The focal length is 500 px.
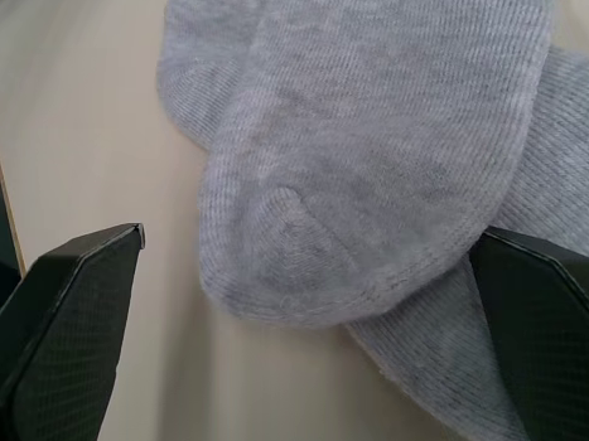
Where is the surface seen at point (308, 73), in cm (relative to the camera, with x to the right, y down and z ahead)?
(0.3, -3.7, 12.3)

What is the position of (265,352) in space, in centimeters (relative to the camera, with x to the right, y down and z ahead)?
(-0.7, 3.2, 12.2)

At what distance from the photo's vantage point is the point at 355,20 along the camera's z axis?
0.125 meters

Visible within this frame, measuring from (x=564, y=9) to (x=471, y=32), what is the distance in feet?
0.078

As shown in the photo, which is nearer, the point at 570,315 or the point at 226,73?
the point at 570,315

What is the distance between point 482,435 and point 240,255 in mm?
58

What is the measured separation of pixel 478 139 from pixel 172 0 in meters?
0.123

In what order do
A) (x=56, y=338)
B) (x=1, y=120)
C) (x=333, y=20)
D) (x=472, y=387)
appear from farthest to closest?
(x=1, y=120)
(x=333, y=20)
(x=472, y=387)
(x=56, y=338)

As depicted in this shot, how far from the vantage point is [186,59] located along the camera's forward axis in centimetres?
16.0

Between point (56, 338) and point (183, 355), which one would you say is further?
point (183, 355)

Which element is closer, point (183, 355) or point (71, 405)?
point (71, 405)

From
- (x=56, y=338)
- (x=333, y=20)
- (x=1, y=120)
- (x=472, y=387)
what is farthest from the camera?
(x=1, y=120)

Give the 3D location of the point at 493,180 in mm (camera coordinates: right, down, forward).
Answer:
(38, -8, 95)

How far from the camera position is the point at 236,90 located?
0.132 metres

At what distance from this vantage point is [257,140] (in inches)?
4.72

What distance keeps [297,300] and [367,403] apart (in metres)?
0.026

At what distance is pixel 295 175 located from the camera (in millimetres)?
110

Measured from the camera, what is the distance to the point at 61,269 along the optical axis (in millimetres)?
71

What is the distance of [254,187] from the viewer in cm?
11.5

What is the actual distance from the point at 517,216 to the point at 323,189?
0.039m

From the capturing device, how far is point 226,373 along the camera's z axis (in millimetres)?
127

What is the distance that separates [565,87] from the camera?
0.337ft
